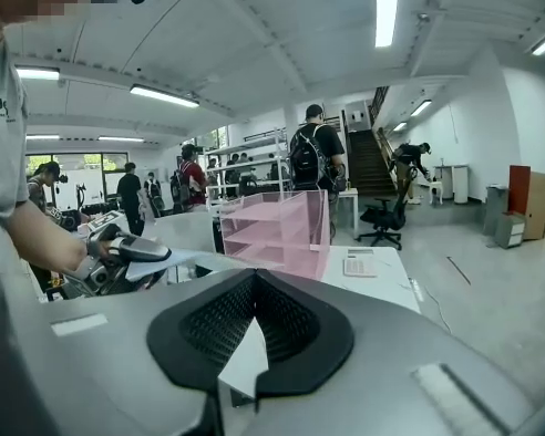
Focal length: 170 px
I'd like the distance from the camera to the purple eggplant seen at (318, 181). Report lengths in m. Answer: no purple eggplant in view
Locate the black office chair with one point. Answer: (386, 217)
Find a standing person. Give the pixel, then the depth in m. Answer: (316, 151), 1.4 m
